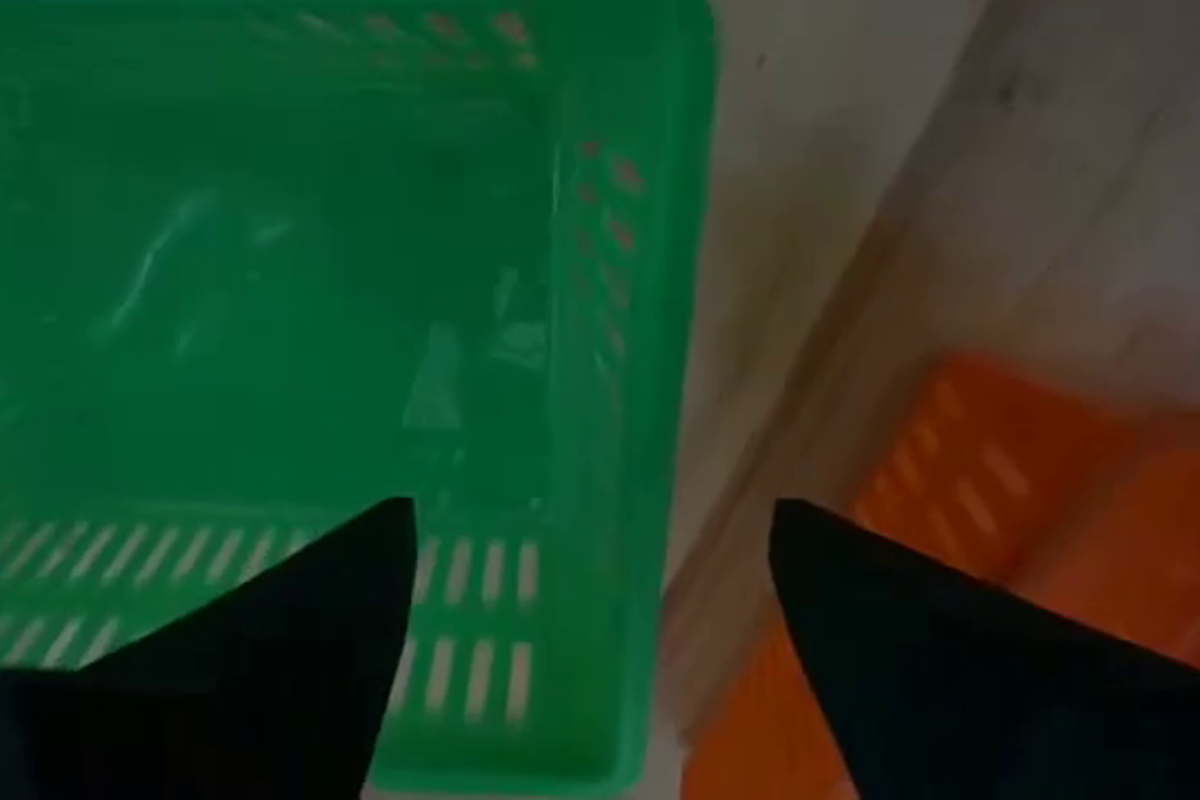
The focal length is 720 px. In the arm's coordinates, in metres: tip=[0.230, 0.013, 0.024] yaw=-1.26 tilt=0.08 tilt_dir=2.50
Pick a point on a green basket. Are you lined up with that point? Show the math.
Green basket: at (261, 245)
Where the gripper would land: (604, 431)
Gap right in the image: about -0.067 m
Gap up in the image: about 0.035 m
Image right, in the arm's axes = (cos(yaw), sin(yaw)) = (cos(-1.26), sin(-1.26)) = (0.306, -0.952)
Image up, in the arm's axes = (-sin(yaw), cos(yaw)) = (0.952, 0.306)
Move = gap right * image right + gap up * image up = -0.067 * (0.306, -0.952) + 0.035 * (0.952, 0.306) = (0.013, 0.074) m
Target = tip + move = (0.230, 0.013) + (0.013, 0.074) = (0.243, 0.087) m
Length of the move = sqrt(0.013^2 + 0.074^2) = 0.075 m
Lined up (within 0.02 m)? 0.075 >= 0.02, so no
